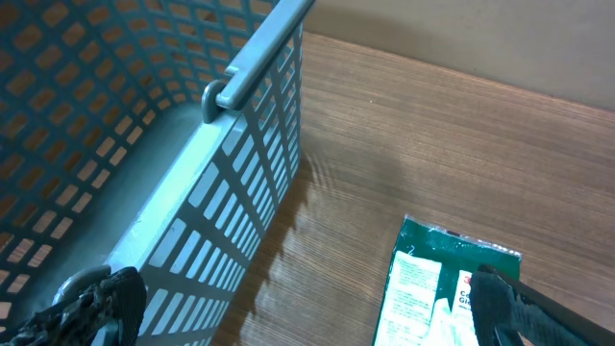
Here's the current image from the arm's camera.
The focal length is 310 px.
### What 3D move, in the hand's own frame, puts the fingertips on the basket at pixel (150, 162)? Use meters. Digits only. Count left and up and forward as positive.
(+0.22, -0.10, +0.32)

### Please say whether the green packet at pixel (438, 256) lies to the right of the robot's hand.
Yes.

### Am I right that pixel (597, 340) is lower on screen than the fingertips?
Yes.

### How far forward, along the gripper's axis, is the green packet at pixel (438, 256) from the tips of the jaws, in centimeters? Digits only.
21

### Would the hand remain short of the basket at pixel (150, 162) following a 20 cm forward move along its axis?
Yes.

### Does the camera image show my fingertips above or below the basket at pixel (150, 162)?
Below.

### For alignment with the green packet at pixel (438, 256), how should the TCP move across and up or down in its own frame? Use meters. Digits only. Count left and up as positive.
(-0.15, -0.17)

